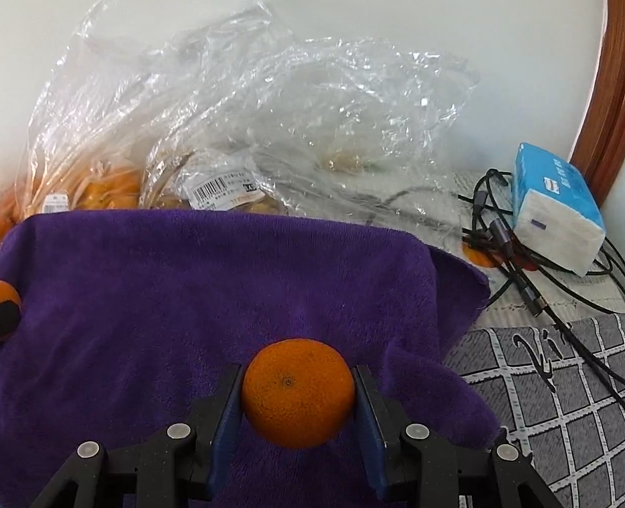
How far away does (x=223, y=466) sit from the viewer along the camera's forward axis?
6.4 cm

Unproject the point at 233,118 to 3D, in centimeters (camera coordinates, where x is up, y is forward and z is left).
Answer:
(11.2, 23.0, 6.2)

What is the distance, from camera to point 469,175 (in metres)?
0.313

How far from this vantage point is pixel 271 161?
0.709 ft

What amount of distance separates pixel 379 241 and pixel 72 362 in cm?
20.3

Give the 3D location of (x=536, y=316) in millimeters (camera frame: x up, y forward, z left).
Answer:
(-39, 179, -164)

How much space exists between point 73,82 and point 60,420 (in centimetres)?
27.3

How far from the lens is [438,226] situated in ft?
0.748

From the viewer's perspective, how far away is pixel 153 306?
0.175 m

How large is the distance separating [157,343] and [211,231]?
0.077m

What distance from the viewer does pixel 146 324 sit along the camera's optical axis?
0.543 ft

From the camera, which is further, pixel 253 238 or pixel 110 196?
pixel 110 196

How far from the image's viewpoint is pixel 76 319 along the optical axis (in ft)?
0.536

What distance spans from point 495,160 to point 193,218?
0.349m

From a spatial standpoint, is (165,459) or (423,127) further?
(423,127)

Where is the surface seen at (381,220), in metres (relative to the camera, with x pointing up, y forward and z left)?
(0.025, 0.221, -0.050)

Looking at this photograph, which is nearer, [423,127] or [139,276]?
[139,276]

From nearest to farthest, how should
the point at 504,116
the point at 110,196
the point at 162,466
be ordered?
1. the point at 162,466
2. the point at 110,196
3. the point at 504,116

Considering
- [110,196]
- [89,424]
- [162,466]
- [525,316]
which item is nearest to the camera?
[162,466]

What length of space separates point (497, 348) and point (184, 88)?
12.27 inches

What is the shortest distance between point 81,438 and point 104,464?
107 millimetres

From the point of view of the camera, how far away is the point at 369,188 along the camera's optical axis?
248 millimetres

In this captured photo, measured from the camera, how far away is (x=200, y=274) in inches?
7.55
